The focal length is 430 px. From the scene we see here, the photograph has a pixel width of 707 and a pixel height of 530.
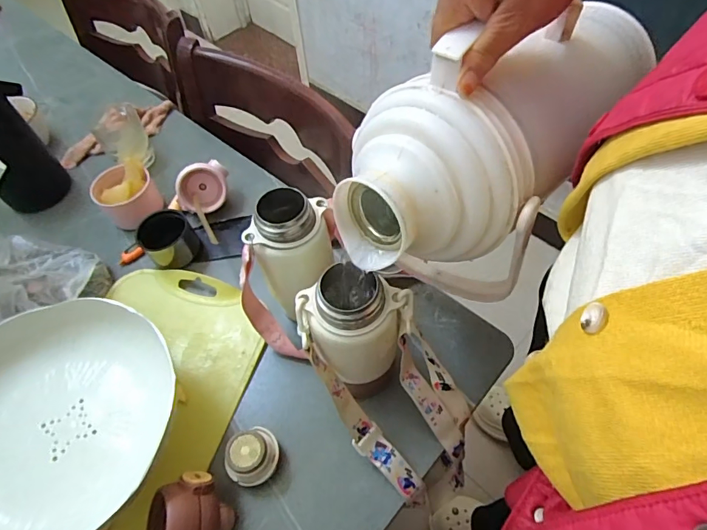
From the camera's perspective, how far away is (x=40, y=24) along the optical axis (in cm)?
100.8

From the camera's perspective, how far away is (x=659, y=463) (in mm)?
163

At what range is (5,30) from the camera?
3.255ft

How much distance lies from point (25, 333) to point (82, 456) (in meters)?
0.15

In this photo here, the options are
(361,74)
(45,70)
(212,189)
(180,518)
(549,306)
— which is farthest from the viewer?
(361,74)

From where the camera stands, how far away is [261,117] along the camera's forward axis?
729 millimetres

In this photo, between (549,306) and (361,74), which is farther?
(361,74)

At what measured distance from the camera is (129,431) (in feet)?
1.39

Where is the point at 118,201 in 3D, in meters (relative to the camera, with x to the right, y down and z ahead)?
(-0.329, -0.089, 0.606)

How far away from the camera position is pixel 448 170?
0.30 meters

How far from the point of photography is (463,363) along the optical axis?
19.87 inches

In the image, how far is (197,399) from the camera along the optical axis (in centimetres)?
50.1

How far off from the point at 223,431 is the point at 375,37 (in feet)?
4.67

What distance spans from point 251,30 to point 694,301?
2.57 meters

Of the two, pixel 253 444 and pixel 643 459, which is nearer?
pixel 643 459

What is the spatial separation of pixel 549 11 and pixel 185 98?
2.196 feet

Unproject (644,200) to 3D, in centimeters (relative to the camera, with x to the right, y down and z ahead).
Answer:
(14.3, -3.2, 21.4)

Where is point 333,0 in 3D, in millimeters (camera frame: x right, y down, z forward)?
(-69, -918, 1505)

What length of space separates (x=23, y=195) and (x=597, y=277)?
77.8cm

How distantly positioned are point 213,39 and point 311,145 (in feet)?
7.00

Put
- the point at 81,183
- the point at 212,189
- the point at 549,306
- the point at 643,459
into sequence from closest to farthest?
the point at 643,459 < the point at 549,306 < the point at 212,189 < the point at 81,183

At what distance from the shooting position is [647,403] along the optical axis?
0.17m

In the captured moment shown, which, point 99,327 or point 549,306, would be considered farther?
point 99,327
